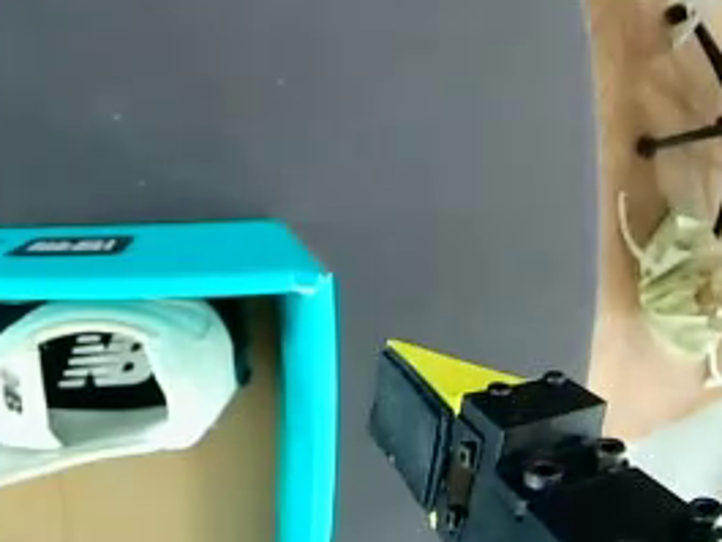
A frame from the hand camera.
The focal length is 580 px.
1. Relative to the camera, is the surface at column 88, row 170 nearer than the surface at column 499, row 213? Return a boolean.
True
2. Does the surface at column 140, row 175 appear deeper in the image than the surface at column 189, row 303? Return a boolean.
True
3. Please compute the straight-line distance between the surface at column 189, row 527 and the surface at column 88, row 170. Roughly is fine.
0.26 meters
4. how far the surface at column 181, row 502 from the surface at column 189, row 303
Roughly is fine.
0.18 meters
